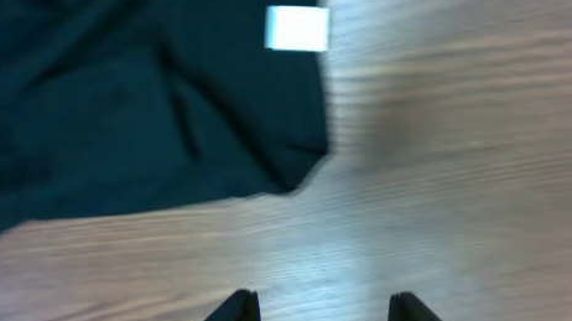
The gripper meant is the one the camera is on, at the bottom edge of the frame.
- Follow the gripper's pointing line: does it get within 0.7in of the small white label? Reply YES or NO.
- NO.
- fingertips to the cloth @ 120,105 under 7in? Reply YES or NO.
- NO.
- Quick check: fingertips to the small white label, along the approach axis, how far, in inches? Roughly is fine. Tell me briefly.
- Looks like 8in.
